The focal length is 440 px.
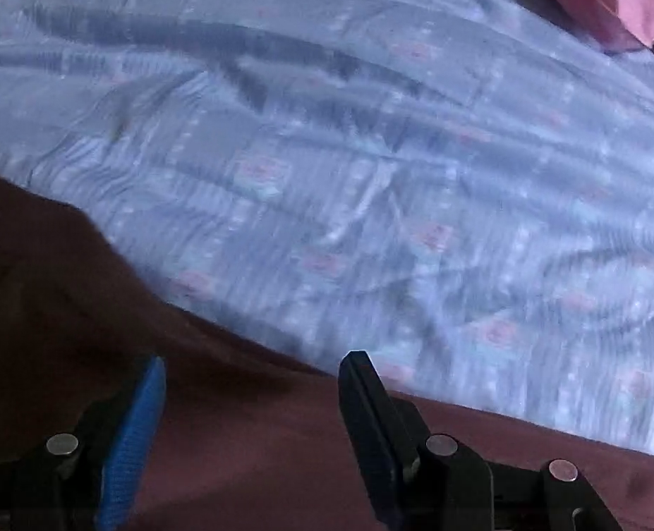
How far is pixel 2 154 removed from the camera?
0.23m

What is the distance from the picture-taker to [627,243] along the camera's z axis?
250mm

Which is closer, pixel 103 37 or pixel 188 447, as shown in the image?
pixel 188 447

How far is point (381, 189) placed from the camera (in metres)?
0.24

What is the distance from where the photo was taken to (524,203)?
0.25 meters

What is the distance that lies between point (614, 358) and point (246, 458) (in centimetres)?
21.6

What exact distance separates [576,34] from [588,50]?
0.107 ft

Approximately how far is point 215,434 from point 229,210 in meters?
0.12

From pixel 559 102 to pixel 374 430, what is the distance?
0.877ft

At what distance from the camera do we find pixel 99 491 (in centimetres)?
6.3

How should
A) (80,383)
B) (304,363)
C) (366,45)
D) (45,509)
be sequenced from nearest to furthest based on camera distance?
(45,509), (80,383), (304,363), (366,45)

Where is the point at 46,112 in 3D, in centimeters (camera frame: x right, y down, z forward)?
(-20.4, -11.4, 25.8)

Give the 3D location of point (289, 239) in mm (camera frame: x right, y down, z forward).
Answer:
(-20, -14, 230)

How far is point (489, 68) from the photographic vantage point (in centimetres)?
25.5

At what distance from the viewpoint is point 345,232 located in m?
0.24

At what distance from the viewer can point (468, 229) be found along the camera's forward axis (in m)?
0.24

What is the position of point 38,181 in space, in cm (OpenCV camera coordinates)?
(-18.2, -5.3, 22.8)

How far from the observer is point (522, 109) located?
254 millimetres

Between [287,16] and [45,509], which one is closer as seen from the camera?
[45,509]

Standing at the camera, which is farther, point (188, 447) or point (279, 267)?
point (279, 267)

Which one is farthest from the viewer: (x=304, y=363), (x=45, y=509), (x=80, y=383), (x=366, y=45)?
(x=366, y=45)

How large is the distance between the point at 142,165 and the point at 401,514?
0.23 meters

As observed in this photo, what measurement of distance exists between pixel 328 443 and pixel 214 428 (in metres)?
0.05
